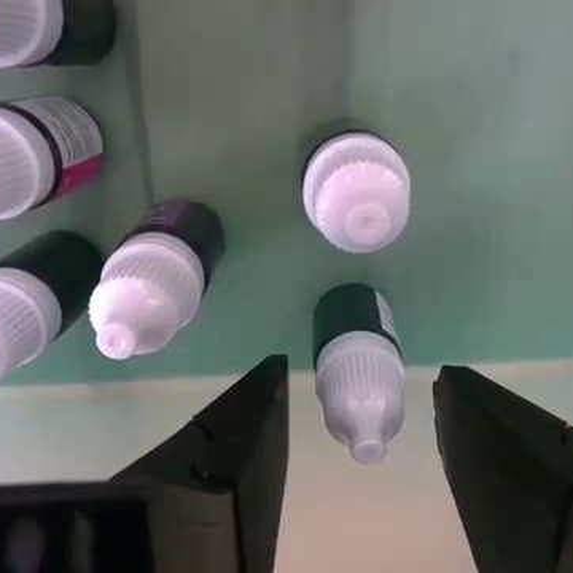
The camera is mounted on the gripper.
- Counting sideways only, which of the small whitish bottle at pixel 159,269 or the small white-capped bottle at pixel 357,350 sits farther from the right side of the frame?
= the small whitish bottle
- Should I tell a person facing the camera to turn to their left from the small white-capped bottle at pixel 357,350 to find the small whitish bottle at pixel 159,269?
= no
